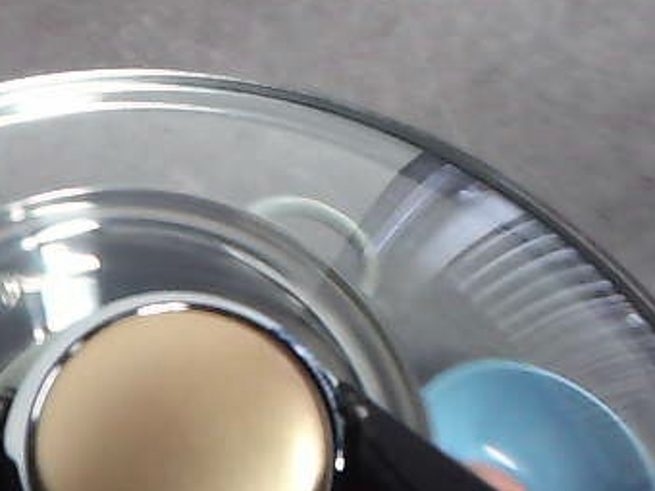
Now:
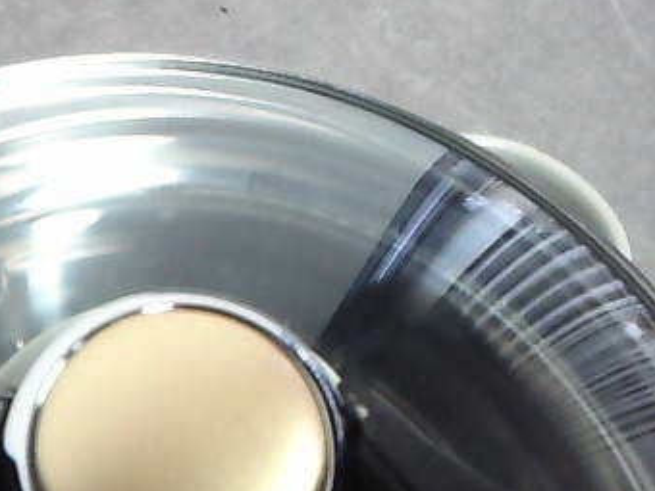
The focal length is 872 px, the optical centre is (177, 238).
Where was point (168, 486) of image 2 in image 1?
moved
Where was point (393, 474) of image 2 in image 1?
on the gripper
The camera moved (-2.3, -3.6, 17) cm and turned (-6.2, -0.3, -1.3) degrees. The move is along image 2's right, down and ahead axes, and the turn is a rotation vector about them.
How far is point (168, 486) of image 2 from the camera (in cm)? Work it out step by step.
In image 1: it moved, so can't triangulate
Depth by eye ≈ 10.2 cm
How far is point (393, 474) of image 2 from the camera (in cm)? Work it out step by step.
In image 1: it moves with the camera, so can't triangulate
Depth by eye ≈ 10.4 cm
